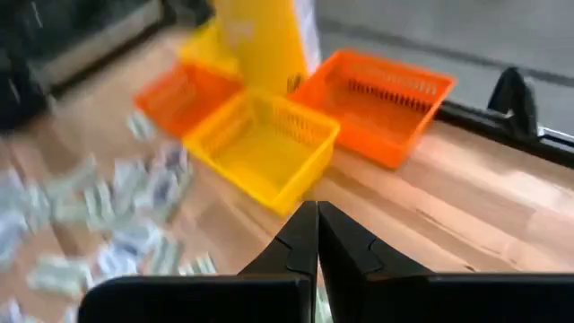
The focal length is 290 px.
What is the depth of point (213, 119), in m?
0.356
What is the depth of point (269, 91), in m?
0.357
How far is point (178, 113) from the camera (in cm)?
45.5
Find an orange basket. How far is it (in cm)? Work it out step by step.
Position in the image: (383, 95)
Endpoints: (338, 142), (392, 61)
Size in the image = √((392 − 338)² + (142 − 61)²) = 97 px
Physical size ≈ 11.4 cm
Depth = focal length × physical size / size in the image = 290 × 11.4 / 97 = 34.1 cm
